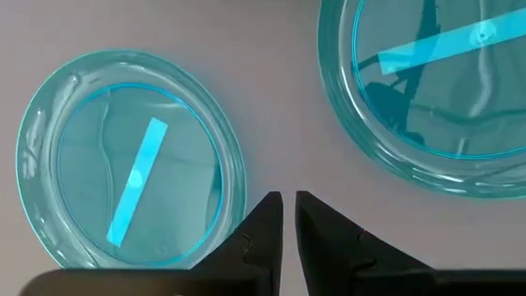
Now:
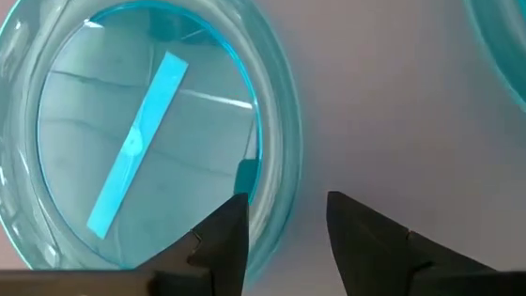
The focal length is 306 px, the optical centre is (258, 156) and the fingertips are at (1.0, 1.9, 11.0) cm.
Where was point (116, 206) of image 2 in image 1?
[127, 224]
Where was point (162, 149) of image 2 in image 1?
[156, 183]
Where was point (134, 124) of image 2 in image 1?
[134, 167]
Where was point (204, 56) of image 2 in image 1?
[178, 119]
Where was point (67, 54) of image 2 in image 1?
[73, 126]
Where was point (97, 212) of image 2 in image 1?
[113, 230]
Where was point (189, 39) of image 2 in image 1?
[166, 108]
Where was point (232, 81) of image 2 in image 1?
[198, 136]
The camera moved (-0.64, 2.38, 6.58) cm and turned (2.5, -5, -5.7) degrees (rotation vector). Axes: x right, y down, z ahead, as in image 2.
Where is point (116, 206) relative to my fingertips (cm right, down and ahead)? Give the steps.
Same point in image 1: (127, 224)
Lens distortion: small
With the camera's turn undone = (127, 224) rotated by (-2.5, 5, 5.7) degrees = (150, 224)
Parallax in x = 150 - 116 = 34 px
Pixels from centre = 150 - 258 = -108 px
Depth = (focal length * move right - pixels from centre * move ahead) / parallax = (306 * (-0.64) - (-108) * 6.58) / 34 = (-195.84 - (-710.64)) / 34 = 514.8 / 34 = 15.1 cm
Right of the camera = (x - centre x) * depth / focal length = (116 - 258) * 15.1 / 306 = -7.0 cm
Down from the camera = (y - centre y) * depth / focal length = (206 - 156) * 15.1 / 306 = 2.5 cm
From the fingertips = (right, down, depth) - fingertips = (-7.0, 2.5, 15.1) - (1.0, 1.9, 11.0) = (-8.0, 0.6, 4.1) cm
Is that point where the fingertips would close? no
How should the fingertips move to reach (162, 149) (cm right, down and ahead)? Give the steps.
Same point in image 1: (156, 183)
Lens distortion: small
With the camera's turn undone = (156, 183) rotated by (-2.5, 5, 5.7) degrees = (182, 187)
Parallax in y = 187 - 149 = 38 px
Pixels from centre = 187 - 156 = 31 px
Depth = (focal length * move down - pixels from centre * move ahead) / parallax = (306 * 2.38 - 31 * 6.58) / 38 = (728.28 - 203.98) / 38 = 524.3 / 38 = 13.8 cm
Right of the camera = (x - centre x) * depth / focal length = (162 - 258) * 13.8 / 306 = -4.3 cm
Down from the camera = (y - centre y) * depth / focal length = (149 - 156) * 13.8 / 306 = -0.3 cm
From the fingertips = (right, down, depth) - fingertips = (-4.3, -0.3, 13.8) - (1.0, 1.9, 11.0) = (-5.3, -2.2, 2.8) cm
Is that point where the fingertips would close? no
